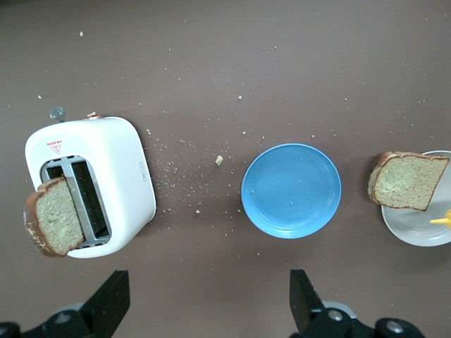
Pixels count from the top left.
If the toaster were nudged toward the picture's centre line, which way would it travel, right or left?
right
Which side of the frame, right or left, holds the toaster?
left
